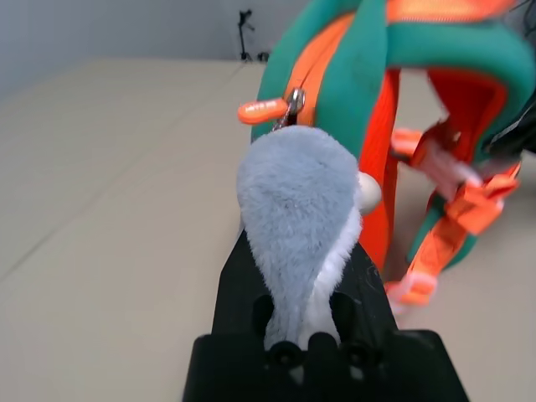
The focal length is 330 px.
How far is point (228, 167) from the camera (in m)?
0.519
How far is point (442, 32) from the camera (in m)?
0.172
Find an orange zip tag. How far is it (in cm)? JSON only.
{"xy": [257, 112], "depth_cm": 18.5}
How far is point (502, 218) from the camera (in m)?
0.384
